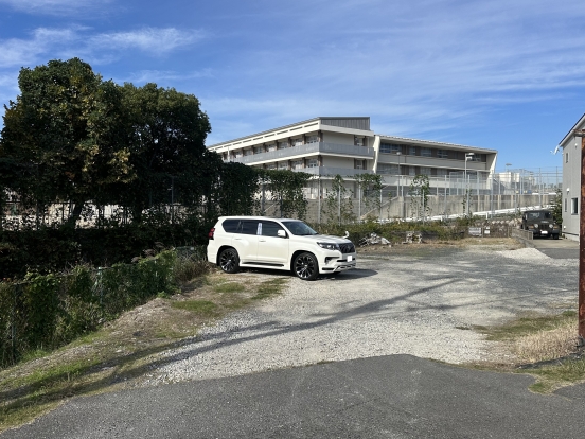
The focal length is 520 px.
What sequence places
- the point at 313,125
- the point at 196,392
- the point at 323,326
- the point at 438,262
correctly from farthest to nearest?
the point at 313,125
the point at 438,262
the point at 323,326
the point at 196,392

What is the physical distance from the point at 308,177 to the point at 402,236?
6090mm

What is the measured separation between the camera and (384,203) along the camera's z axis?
33.1m

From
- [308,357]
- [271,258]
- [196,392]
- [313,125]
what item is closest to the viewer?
[196,392]

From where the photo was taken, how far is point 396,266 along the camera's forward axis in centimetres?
1762

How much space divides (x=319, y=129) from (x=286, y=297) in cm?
4909

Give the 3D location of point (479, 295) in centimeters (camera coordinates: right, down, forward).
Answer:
(442, 179, 1215)

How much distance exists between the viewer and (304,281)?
1396cm

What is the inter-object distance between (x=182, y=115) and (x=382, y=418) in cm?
2487

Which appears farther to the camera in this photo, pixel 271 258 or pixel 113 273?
pixel 271 258

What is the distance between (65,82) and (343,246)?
977 cm

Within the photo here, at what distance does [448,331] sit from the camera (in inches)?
338

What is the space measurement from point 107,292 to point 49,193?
20.9ft

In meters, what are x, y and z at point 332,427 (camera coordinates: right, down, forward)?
(0.35, 1.81, 4.48)

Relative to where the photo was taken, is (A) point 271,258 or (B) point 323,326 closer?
(B) point 323,326

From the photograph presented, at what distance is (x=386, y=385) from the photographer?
5.61 metres

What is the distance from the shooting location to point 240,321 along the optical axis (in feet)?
30.3

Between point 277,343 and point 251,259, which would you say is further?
point 251,259

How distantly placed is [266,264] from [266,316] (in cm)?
512

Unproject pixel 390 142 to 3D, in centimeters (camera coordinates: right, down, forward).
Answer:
(1240, -971, 6504)

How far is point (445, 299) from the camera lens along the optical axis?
11586 millimetres

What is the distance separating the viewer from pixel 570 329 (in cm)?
783

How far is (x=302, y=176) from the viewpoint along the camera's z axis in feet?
84.8
